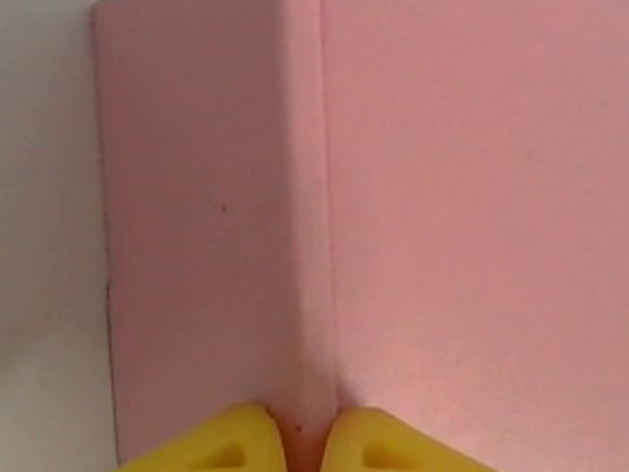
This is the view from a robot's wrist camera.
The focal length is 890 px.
The paper box @ x=582, y=243 lies at roughly 12 cm from the camera.
Of the spot at x=312, y=57 and the spot at x=509, y=125, the one nearer the lens is the spot at x=312, y=57.
The nearer to the camera, of the spot at x=550, y=384 and the spot at x=332, y=46, is the spot at x=332, y=46.
The camera sees the spot at x=366, y=3 at a depth of 9 cm.
The direct distance between the spot at x=509, y=125 and the spot at x=366, y=3 works out to 3 cm.
